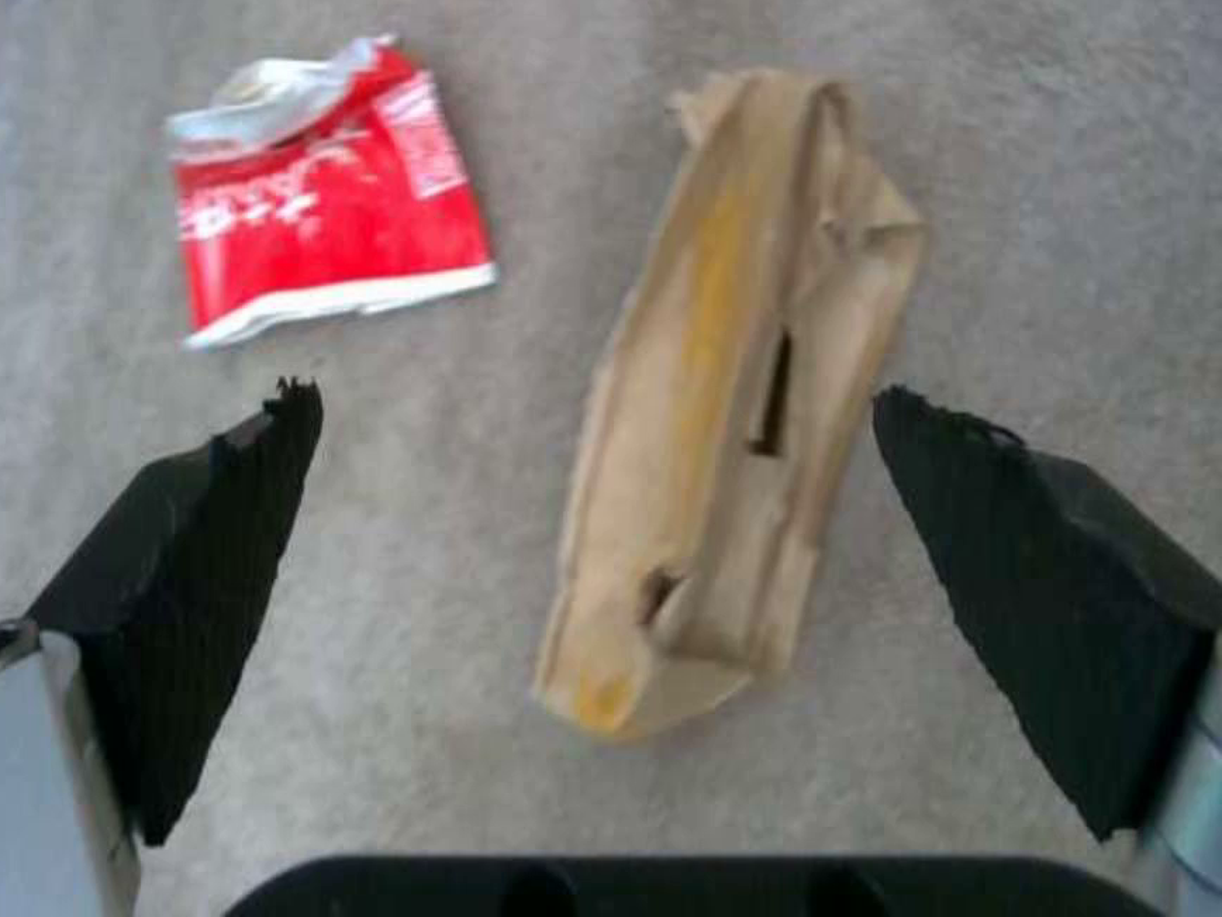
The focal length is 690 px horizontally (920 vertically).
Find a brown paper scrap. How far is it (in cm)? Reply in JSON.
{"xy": [717, 395], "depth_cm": 21.2}
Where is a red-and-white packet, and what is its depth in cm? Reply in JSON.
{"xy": [320, 216], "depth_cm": 32.0}
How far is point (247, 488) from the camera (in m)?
0.097
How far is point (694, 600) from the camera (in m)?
0.216
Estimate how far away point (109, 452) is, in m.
0.389
